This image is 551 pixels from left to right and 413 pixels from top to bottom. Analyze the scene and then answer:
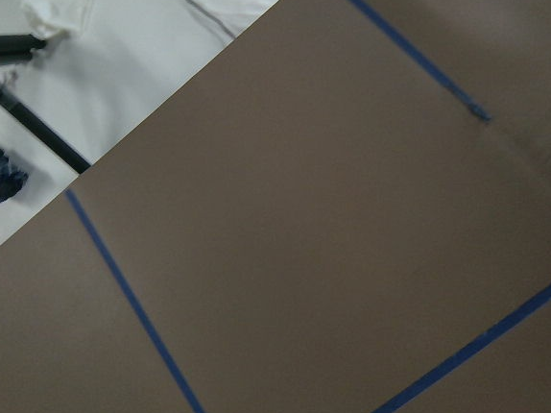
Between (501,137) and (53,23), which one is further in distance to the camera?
(53,23)

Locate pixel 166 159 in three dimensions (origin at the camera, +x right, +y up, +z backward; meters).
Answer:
(-0.119, 0.051, -0.489)

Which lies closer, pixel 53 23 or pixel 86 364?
pixel 86 364

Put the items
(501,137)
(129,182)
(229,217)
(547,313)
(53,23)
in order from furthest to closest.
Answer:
(53,23)
(129,182)
(229,217)
(501,137)
(547,313)

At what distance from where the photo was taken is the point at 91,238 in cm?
50.4

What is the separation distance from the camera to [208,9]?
0.516m

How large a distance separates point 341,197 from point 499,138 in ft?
0.497

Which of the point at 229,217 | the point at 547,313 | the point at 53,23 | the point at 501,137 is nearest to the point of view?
the point at 547,313

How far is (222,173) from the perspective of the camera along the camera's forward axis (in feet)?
1.532

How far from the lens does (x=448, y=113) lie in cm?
41.4

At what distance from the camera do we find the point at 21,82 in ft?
1.926

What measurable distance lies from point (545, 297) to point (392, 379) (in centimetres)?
14.7

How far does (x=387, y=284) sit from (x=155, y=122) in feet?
0.991

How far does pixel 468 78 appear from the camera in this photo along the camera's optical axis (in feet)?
1.359

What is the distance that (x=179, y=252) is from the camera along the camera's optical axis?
0.473 metres

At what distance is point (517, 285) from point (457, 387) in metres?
0.101

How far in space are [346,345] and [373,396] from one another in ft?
0.161

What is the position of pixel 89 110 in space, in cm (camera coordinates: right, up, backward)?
(-22.5, 11.6, -54.4)

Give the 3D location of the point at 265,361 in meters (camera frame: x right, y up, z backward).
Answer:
(-0.010, -0.149, -0.430)

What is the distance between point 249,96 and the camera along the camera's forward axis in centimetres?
47.0

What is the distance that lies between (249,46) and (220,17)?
0.218 feet

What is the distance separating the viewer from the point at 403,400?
1.274 ft
